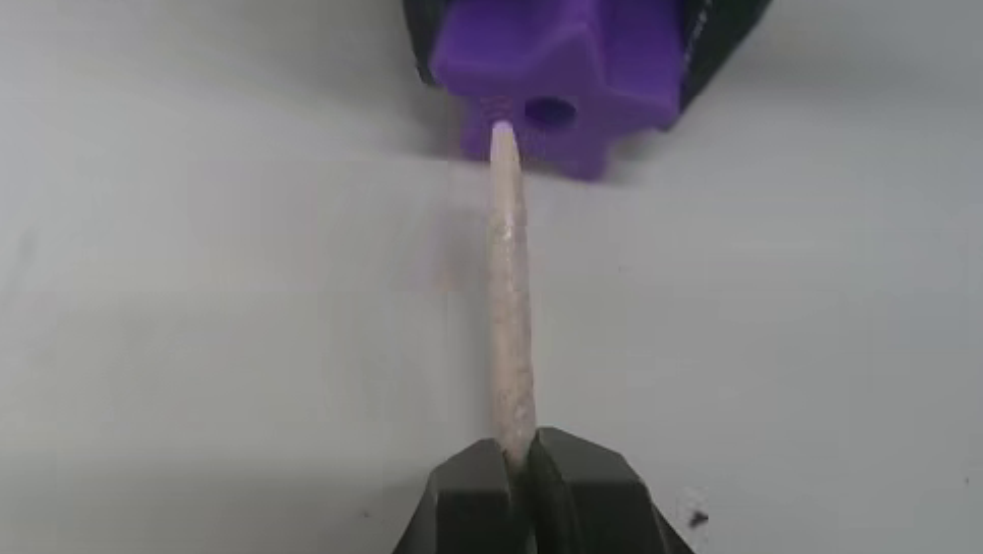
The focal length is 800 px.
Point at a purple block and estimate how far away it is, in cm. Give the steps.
Location: (558, 43)
Edges: (438, 39), (680, 39)
Span in pixels = 680 − 438 = 242 px
Physical span ≈ 3.3 cm
Depth = focal length × physical span ÷ span in pixels = 800 × 3.3 ÷ 242 = 10.9 cm
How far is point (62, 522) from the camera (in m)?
0.106
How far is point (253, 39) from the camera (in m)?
0.130
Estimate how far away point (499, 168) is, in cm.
11.8
